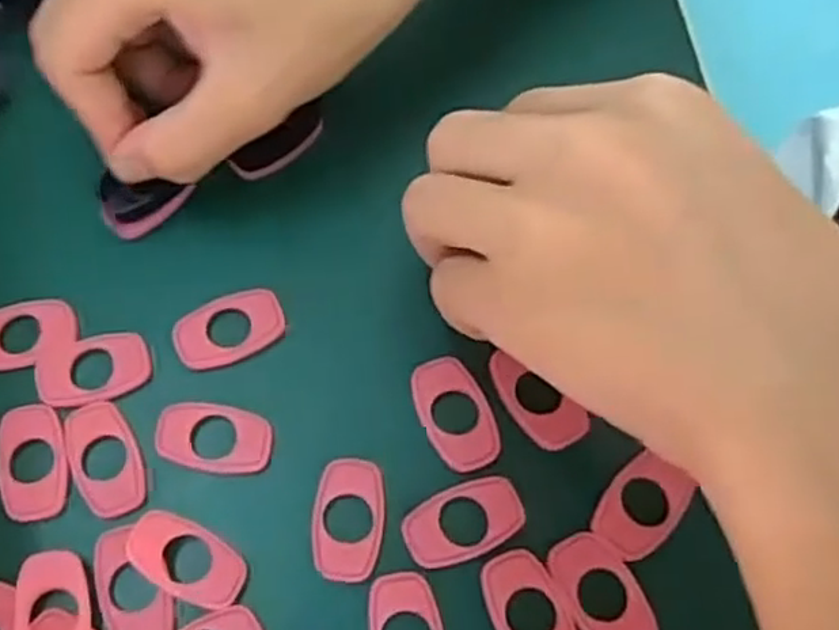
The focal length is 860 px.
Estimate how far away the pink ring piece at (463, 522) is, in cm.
22.9
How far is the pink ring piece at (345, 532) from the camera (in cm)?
23.1
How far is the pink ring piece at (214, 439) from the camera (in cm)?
24.0
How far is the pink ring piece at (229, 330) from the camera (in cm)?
25.1
